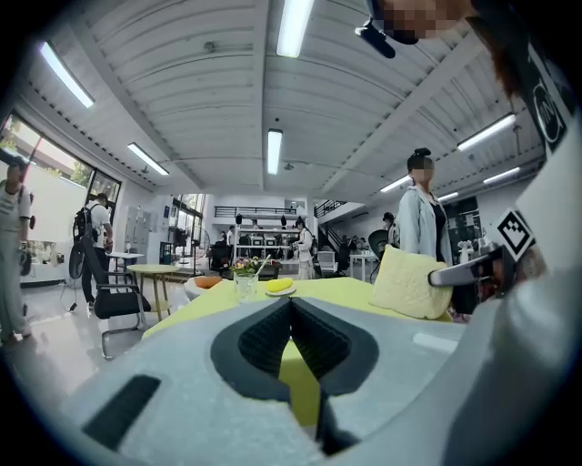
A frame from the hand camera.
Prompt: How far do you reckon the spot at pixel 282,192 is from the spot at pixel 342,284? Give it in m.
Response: 3.820 meters

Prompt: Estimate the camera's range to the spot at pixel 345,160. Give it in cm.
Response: 277.1 centimeters

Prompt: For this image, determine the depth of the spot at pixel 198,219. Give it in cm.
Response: 453.2 centimeters

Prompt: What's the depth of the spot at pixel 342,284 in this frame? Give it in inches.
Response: 26.8 inches

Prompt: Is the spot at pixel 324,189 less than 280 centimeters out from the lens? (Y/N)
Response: N

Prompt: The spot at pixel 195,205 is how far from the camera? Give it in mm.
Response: 4438 millimeters

